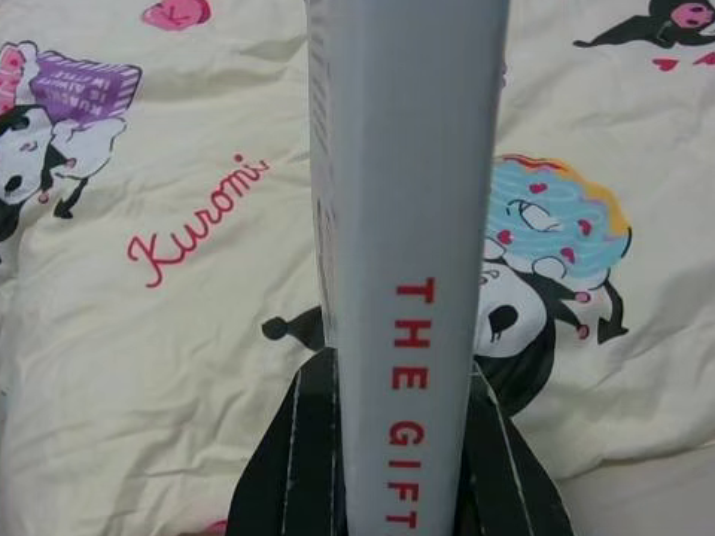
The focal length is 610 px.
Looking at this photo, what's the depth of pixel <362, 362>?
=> 6.1 cm
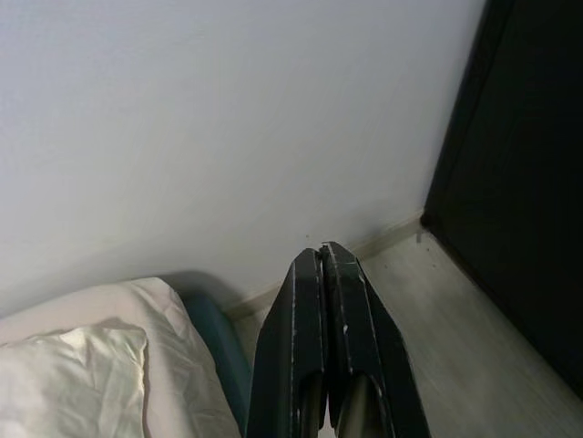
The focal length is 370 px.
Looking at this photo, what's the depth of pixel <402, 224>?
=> 87.9 cm
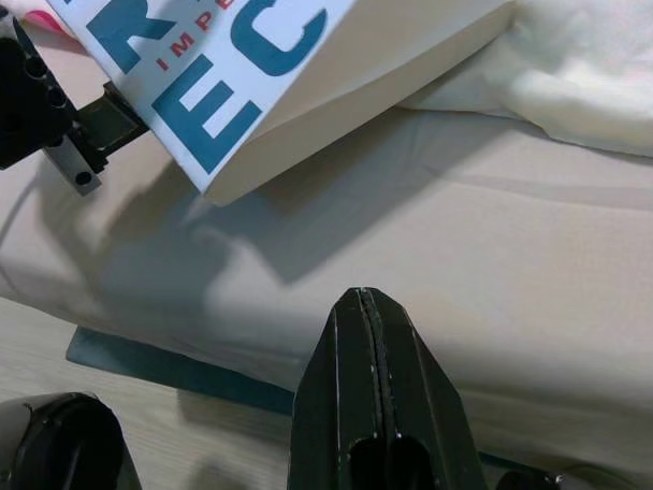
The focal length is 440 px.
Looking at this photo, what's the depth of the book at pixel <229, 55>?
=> 13.6 cm
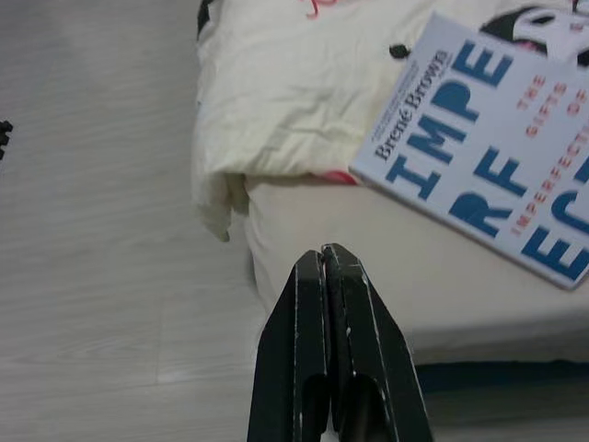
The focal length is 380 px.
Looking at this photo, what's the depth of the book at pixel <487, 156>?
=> 30.2 cm
